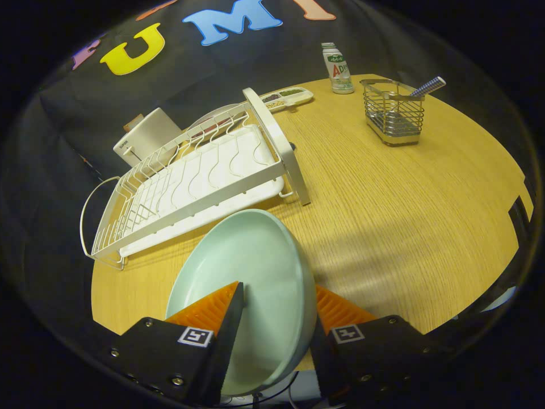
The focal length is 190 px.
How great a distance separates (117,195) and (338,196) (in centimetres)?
46.7

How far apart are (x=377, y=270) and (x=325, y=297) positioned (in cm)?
7.7

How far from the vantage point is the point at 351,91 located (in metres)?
0.38

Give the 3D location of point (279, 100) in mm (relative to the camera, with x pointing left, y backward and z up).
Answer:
(-20, -443, 332)

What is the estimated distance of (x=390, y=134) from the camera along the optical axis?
8.75 inches

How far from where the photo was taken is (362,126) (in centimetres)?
29.0

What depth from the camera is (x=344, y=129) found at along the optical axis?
299 mm

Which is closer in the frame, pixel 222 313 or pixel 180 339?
pixel 180 339

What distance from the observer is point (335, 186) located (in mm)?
230

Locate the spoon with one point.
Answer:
(427, 86)

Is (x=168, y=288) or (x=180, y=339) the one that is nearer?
(x=180, y=339)

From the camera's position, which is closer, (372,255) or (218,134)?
(372,255)

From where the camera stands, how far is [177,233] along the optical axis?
253mm

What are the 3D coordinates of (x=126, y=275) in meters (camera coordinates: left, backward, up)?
(0.296, -0.264, -0.160)

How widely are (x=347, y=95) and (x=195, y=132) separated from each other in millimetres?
407

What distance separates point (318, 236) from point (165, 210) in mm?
287

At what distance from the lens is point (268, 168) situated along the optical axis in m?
0.17

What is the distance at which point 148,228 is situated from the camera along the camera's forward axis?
0.689 ft
